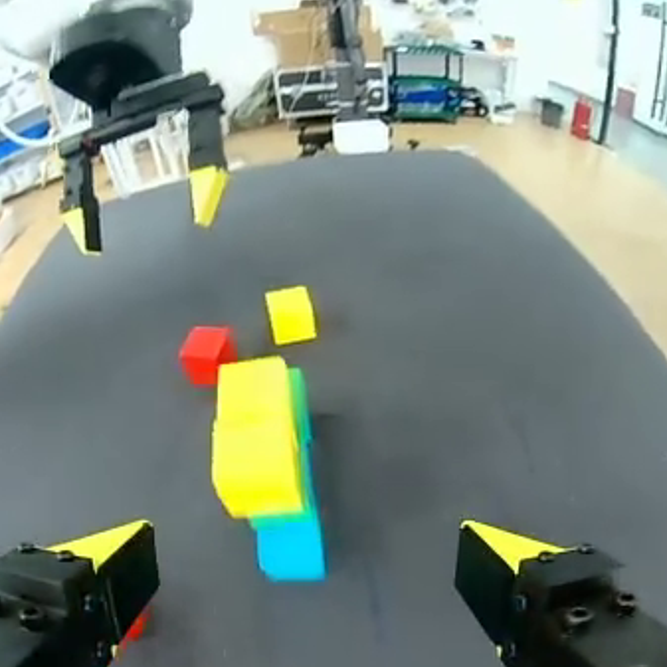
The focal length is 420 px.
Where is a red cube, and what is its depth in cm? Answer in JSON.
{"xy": [210, 345], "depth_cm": 28.4}
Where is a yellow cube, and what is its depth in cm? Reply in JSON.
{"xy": [289, 305], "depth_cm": 30.4}
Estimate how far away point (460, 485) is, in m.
0.230
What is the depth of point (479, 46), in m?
3.013
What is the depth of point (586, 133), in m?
3.119
